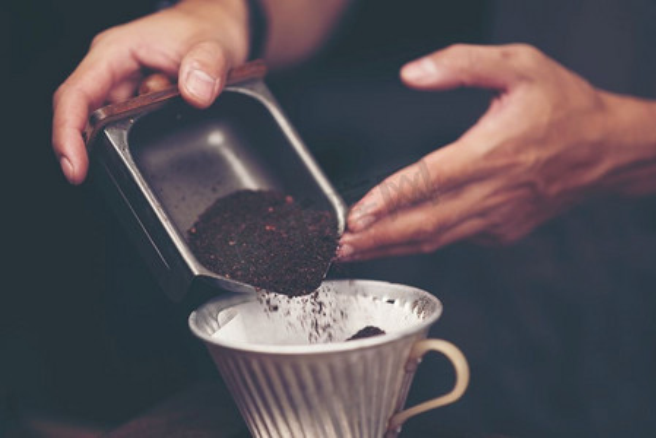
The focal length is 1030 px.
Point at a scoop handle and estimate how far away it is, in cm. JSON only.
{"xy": [159, 100], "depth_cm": 53.3}
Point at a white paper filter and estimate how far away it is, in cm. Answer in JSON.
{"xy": [311, 319], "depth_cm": 50.1}
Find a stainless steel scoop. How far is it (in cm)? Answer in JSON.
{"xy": [199, 167], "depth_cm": 57.0}
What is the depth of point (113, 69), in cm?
59.0
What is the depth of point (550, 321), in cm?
78.1
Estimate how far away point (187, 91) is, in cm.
52.5
